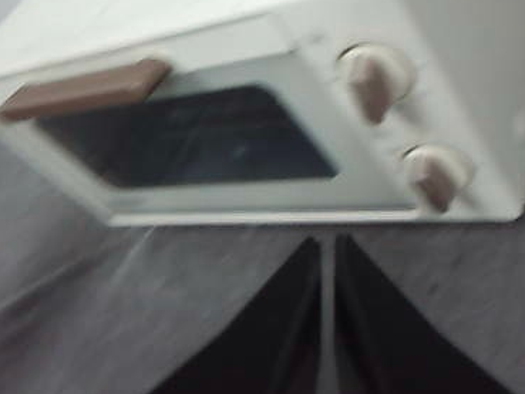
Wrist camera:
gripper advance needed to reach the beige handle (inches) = 8.4
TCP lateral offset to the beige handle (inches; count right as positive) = -4.0
